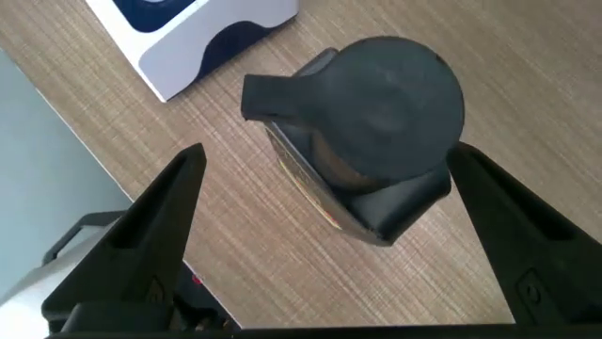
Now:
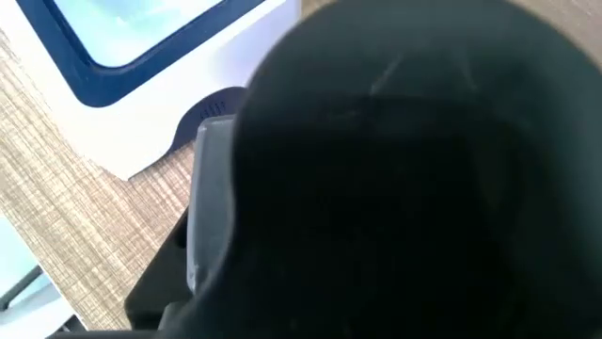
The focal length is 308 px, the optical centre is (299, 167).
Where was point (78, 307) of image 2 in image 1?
[133, 196]
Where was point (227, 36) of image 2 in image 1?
out of view
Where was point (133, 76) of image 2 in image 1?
[170, 8]
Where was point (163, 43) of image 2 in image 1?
out of view
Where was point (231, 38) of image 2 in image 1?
out of view
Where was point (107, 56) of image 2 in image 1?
out of view
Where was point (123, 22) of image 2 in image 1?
out of view
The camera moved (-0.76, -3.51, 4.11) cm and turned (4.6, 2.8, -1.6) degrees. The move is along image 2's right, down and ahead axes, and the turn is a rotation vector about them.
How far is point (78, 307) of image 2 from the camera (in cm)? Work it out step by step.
In image 1: (133, 196)
Lens distortion: small
Without the rotation = (133, 196) rotated by (-4.6, -2.8, 1.6) degrees = (110, 217)
Shift in y = 217 − 307 = -90 px
Pixels from centre = 217 − 167 = 50 px
Depth = (focal length × move down − pixels from centre × move ahead) / shift = (308 × (-3.51) − 50 × 4.11) / (-90) = (-1081.08 − 205.5) / (-90) = -1286.58 / (-90) = 14.3 cm
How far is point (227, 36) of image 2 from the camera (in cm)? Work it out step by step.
In image 1: out of view, so can't triangulate
Depth ≈ 11.8 cm
